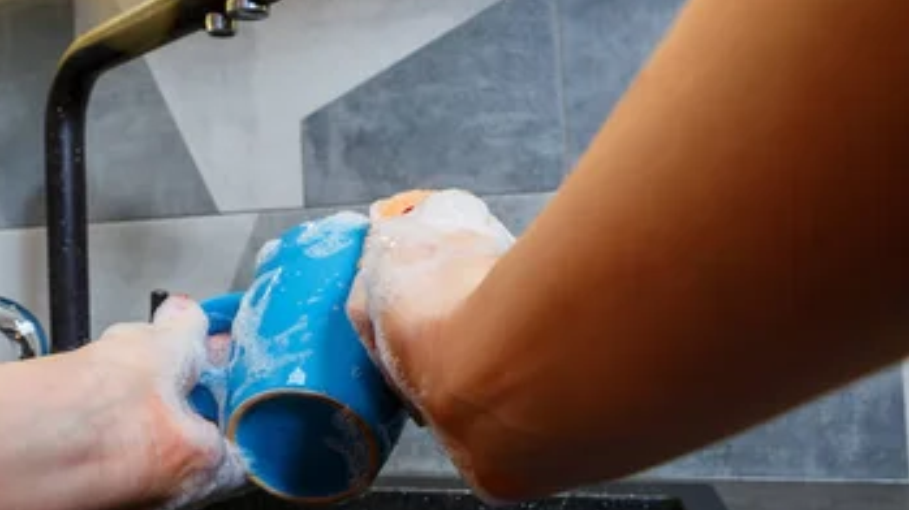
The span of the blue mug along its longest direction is 11 cm.
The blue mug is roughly 7 cm across.
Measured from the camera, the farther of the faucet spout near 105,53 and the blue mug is the faucet spout.
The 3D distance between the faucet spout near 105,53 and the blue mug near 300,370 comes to 34 cm.
